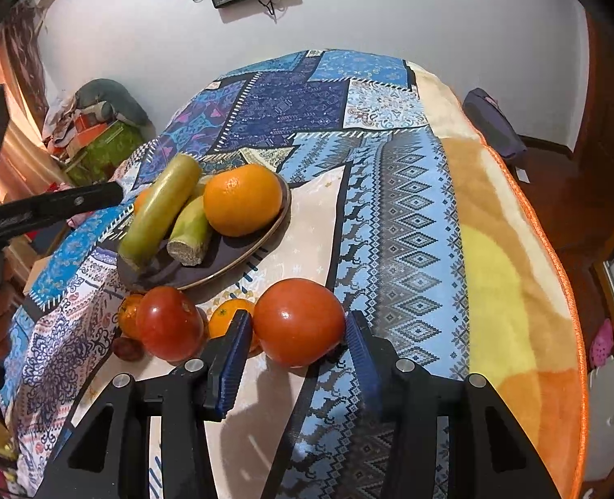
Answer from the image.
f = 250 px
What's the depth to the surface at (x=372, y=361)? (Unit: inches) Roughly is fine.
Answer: About 3 in
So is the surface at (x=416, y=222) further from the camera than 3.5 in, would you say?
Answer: Yes
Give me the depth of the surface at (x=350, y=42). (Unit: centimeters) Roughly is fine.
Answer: About 93 cm
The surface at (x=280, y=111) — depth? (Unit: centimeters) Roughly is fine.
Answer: About 38 cm
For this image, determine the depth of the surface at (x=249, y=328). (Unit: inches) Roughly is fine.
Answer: About 4 in
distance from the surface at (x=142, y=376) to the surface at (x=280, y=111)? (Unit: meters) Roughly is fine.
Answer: About 0.42 m
